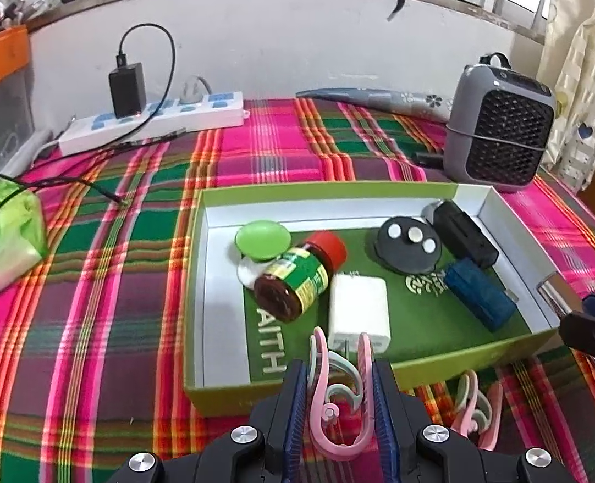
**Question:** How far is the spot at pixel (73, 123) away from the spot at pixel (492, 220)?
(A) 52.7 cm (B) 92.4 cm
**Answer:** (A) 52.7 cm

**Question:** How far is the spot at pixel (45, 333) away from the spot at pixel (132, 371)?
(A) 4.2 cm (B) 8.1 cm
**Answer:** (B) 8.1 cm

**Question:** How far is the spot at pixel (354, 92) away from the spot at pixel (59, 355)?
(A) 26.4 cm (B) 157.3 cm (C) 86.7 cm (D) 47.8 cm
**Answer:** (D) 47.8 cm

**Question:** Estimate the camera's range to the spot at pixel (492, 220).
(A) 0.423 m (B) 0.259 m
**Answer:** (B) 0.259 m

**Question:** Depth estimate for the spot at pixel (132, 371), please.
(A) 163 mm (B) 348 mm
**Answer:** (A) 163 mm

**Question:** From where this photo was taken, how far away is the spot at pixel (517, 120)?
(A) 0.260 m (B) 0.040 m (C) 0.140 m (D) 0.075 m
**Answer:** (A) 0.260 m

